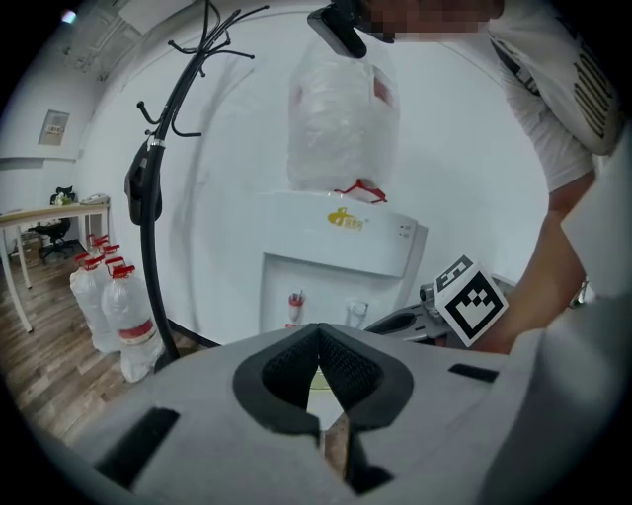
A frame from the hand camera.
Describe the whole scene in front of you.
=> You are facing a white water dispenser with a large clear bottle on top, against a white wall, with a black coat stand to its left. Several large plastic bottles with red caps stand on the wood-look floor near a table on the left. On the right, a person in a white short-sleeved top is reaching in near a device bearing black-and-white square markers.
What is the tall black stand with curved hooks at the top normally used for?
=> Hanging coats, hats and bags
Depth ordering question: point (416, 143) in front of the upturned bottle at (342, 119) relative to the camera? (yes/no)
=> No
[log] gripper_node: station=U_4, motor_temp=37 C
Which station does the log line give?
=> U_4
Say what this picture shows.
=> A wide-angle view past a gripper's jaws shows a white water dispenser in a room, with a coat stand and large bottles on the left and a person on the right.
